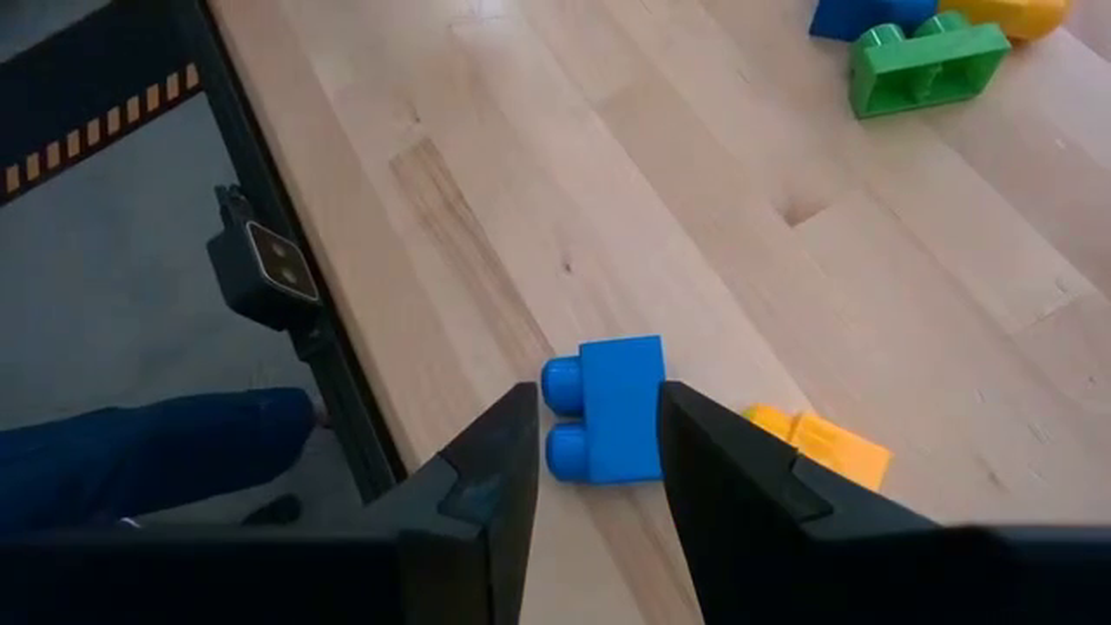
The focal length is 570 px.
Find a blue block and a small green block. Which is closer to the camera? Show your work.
Blue block: at (599, 384), depth: about 25.6 cm
Small green block: at (931, 70), depth: about 28.3 cm
Compare the depths: 25.6 < 28.3
Closer: blue block
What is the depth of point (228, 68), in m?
0.406
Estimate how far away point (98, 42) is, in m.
1.693
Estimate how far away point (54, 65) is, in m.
1.694
